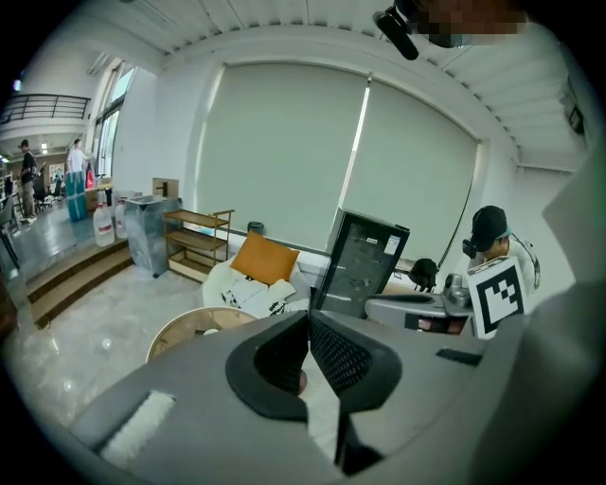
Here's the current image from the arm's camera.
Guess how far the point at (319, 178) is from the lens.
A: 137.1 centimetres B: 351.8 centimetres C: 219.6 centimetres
A
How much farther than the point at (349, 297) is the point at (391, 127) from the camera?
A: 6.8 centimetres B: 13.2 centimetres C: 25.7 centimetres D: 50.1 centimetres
C
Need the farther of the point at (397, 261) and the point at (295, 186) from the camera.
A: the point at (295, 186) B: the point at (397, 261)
A
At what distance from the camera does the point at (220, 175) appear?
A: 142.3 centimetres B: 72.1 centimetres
A
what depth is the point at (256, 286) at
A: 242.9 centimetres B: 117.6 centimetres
B
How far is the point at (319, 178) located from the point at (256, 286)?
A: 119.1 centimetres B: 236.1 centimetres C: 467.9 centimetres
A
